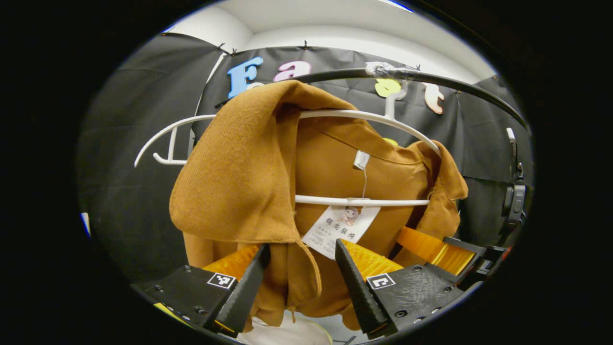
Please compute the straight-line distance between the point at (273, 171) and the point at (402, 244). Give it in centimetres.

17.2cm

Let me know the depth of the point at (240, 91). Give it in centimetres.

68.7cm

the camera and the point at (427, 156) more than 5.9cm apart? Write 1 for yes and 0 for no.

1

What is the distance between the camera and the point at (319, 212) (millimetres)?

141mm

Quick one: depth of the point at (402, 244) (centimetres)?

13.8cm

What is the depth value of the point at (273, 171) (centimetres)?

8.0cm

